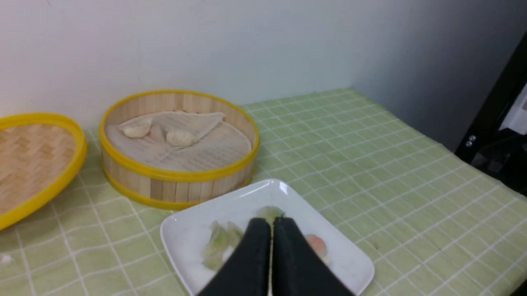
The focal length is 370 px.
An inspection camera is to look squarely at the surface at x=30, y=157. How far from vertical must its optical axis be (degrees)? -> 25 degrees
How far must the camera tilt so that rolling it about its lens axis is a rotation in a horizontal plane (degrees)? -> 56 degrees
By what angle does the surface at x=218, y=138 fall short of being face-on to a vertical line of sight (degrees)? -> 3 degrees
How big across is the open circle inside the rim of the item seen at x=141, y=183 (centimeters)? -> 24.7 cm
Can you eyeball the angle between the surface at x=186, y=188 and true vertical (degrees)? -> 3 degrees
